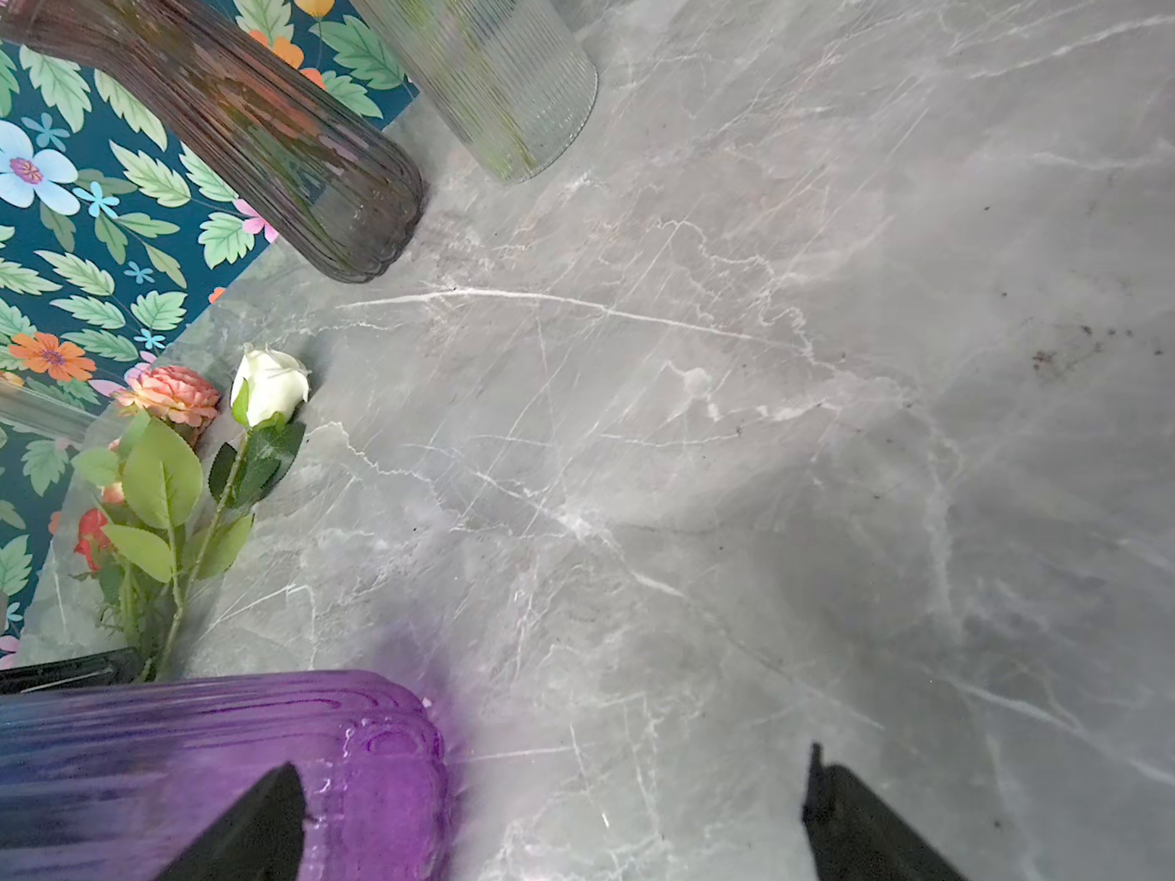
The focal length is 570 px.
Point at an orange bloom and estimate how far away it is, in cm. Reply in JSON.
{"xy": [54, 357], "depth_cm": 73.8}
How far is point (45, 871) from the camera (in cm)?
14.9
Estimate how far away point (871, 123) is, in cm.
22.4
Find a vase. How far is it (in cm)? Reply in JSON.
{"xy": [334, 186], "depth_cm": 37.1}
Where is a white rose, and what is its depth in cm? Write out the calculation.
Position in the image: (277, 374)
Edge pixels: (257, 424), (284, 353)
Apparent size = √((284 - 257)² + (424 - 353)²) = 76 px
Physical size ≈ 5.1 cm
Distance = focal length · physical size / apparent size = 570 · 5.1 / 76 = 38.2 cm
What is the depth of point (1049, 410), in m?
0.160
